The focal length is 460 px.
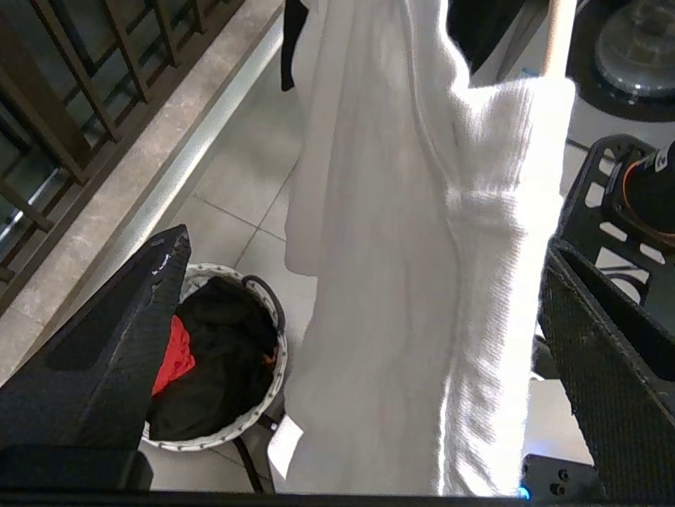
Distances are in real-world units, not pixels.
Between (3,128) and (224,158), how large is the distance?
0.698 meters

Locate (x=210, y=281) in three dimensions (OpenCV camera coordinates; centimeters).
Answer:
(-27.6, 6.0, 97.9)

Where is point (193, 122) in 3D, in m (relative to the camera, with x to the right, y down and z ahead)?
(-0.368, -0.333, 1.146)

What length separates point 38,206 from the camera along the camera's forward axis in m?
0.955

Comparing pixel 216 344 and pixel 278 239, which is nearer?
pixel 216 344

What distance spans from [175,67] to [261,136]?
1.375ft

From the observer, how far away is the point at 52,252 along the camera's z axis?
0.980m

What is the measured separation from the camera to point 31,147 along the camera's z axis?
899 mm

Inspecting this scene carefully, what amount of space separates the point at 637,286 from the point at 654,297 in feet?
0.061

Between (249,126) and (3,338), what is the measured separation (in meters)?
0.939

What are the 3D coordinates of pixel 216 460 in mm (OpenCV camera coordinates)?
(-315, 535, 1157)

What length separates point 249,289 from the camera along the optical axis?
37.45 inches

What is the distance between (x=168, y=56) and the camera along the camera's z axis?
3.654 ft

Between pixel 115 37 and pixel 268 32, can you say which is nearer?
pixel 115 37

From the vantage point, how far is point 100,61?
94.5 cm

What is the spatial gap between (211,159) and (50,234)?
582 millimetres

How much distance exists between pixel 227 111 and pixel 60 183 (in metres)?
0.562

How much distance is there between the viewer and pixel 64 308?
3.183 feet

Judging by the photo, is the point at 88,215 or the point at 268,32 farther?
the point at 268,32

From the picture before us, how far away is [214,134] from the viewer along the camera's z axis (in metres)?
1.358

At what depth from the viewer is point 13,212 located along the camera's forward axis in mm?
920
